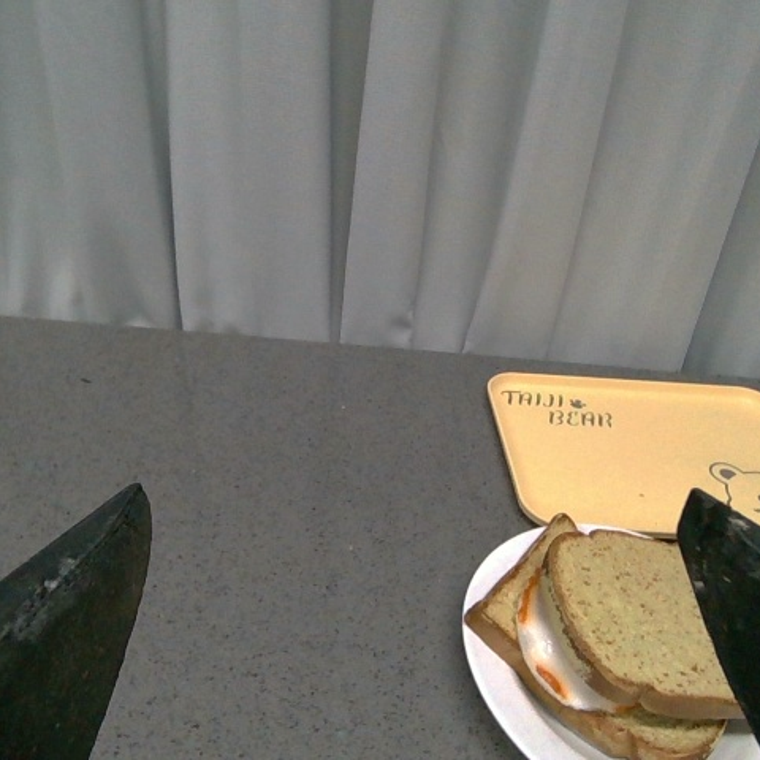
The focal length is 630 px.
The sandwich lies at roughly 13.2 in from the camera.
